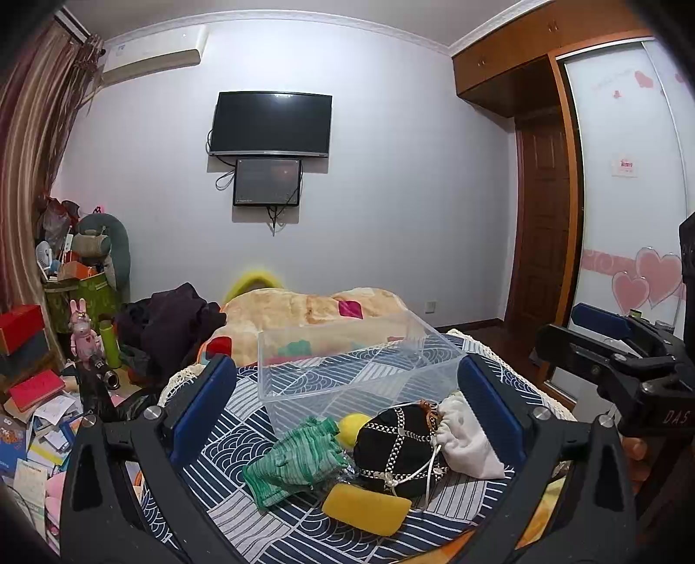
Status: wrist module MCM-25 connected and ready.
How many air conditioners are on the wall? There is one air conditioner on the wall.
What's the z-distance of the yellow ball seen at (353, 425) from the camera, in metres? 0.25
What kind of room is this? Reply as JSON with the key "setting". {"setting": "bedroom"}
0.097 m — is the point at (460, 470) closer than that to the camera? Yes or no? no
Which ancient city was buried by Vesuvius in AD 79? Pompeii was buried by the eruption of Vesuvius in AD 79.
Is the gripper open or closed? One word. Open
Which has the larger depth value, the point at (324, 234) or the yellow sponge seen at (367, 508)? point at (324, 234)
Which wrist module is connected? The connected wrist module is MCM-25.
